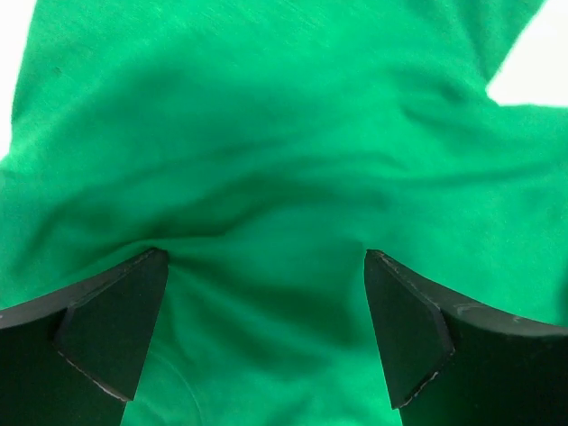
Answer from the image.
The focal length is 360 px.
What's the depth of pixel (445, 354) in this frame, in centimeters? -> Around 7.7 centimeters
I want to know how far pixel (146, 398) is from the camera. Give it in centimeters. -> Around 16.5 centimeters
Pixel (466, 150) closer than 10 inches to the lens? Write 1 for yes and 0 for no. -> 1
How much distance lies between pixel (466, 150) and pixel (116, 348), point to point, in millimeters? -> Around 153 millimeters
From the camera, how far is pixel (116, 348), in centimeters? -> Around 10.4 centimeters
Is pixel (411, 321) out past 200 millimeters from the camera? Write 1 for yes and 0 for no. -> 0
